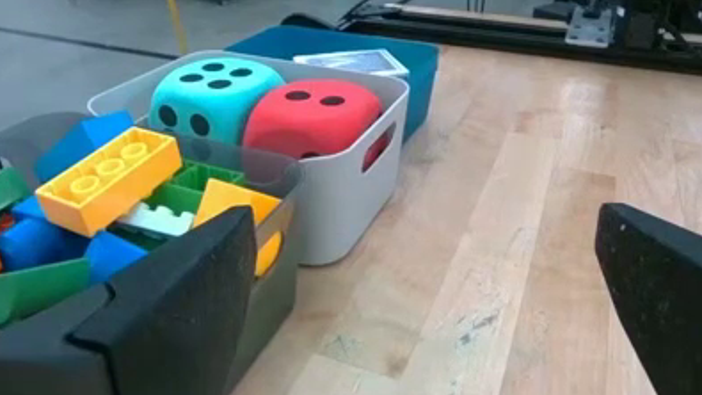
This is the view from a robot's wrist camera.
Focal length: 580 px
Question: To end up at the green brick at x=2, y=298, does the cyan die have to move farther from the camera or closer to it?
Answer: Closer.

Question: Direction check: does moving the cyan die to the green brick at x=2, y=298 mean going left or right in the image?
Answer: Left.

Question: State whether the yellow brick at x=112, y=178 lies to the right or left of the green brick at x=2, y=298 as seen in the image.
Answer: Right.

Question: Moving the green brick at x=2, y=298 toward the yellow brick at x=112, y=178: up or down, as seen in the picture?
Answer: Up.

